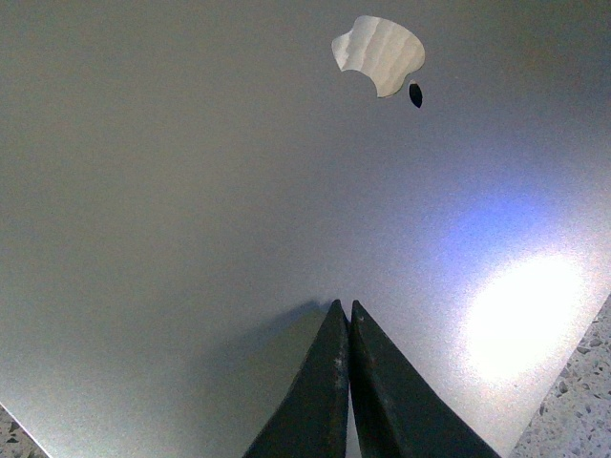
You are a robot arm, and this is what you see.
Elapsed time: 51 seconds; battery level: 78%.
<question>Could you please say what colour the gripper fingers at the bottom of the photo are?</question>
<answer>They are black or very dark grey.</answer>
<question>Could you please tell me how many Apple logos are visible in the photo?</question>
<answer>There is one Apple logo visible.</answer>
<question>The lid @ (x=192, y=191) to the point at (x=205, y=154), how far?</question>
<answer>It's about 1.2 centimetres.</answer>
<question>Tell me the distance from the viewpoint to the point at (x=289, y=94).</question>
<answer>Around 11.4 centimetres.</answer>
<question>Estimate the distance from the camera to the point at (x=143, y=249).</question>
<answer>It's 10.2 centimetres away.</answer>
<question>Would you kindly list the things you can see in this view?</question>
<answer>I can see a silver laptop with a logo on it, a dark gripper at the bottom edge, and a speckled surface underneath.</answer>
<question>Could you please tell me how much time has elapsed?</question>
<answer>51 seconds.</answer>
